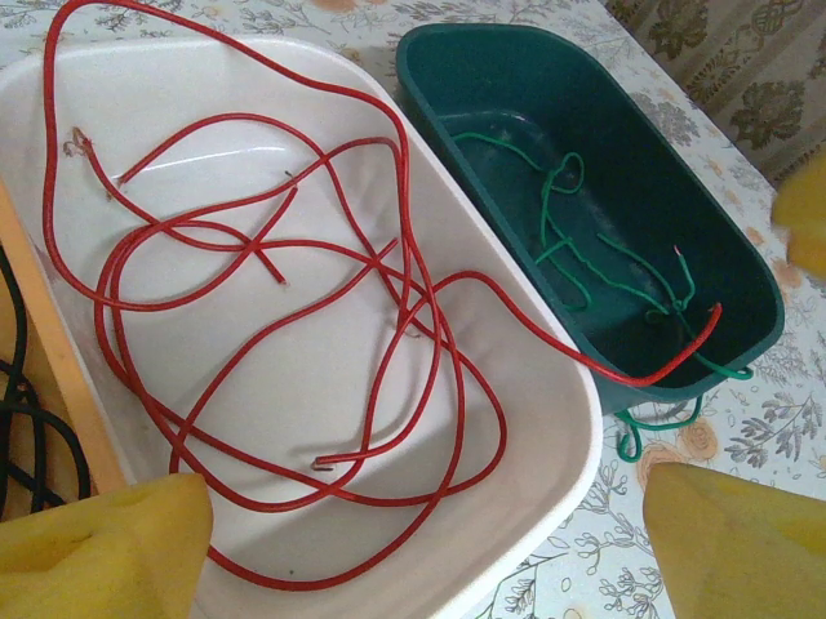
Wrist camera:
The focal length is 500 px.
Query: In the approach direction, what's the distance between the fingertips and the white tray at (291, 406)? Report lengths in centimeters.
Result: 10.6 cm.
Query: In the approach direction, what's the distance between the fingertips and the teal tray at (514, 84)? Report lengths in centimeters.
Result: 31.4 cm.
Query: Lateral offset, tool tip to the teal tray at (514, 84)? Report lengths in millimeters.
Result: Right 65 mm.
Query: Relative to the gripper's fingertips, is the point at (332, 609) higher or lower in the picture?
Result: Lower.
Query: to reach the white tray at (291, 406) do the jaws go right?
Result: No.
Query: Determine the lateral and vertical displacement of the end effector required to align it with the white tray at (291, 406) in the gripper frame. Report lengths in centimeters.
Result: Left 5.6 cm, down 6.0 cm.
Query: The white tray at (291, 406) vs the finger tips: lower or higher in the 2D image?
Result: Higher.
